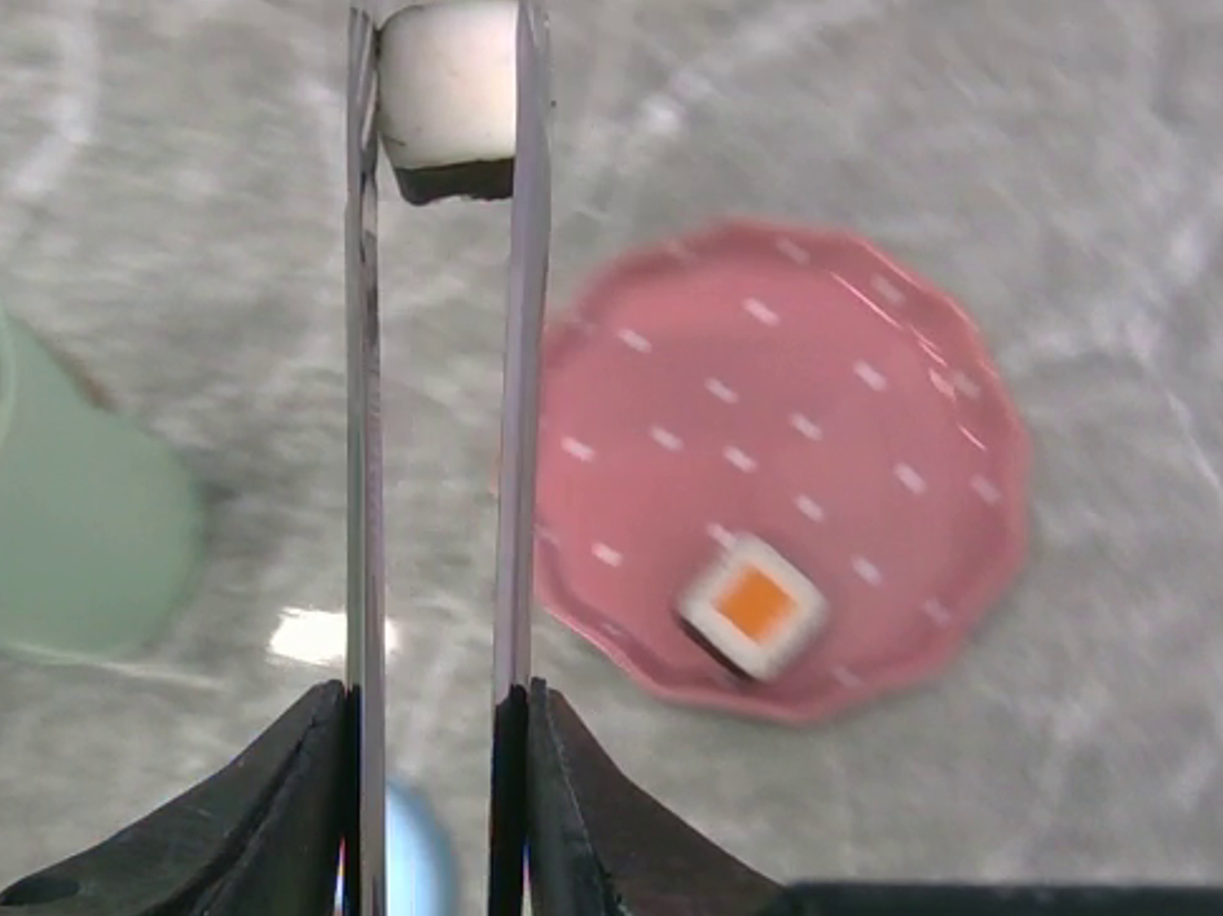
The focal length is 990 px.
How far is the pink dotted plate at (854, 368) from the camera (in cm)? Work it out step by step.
True size: about 19.4 cm
Opposite edges: (770, 717), (798, 227)
Size in the image = sqrt((798 - 770)^2 + (717 - 227)^2) = 491 px
Depth = focal length * true size / size in the image = 990 * 19.4 / 491 = 39.1 cm
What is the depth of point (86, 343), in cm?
42.7
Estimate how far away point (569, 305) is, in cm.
41.4
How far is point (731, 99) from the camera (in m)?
0.428
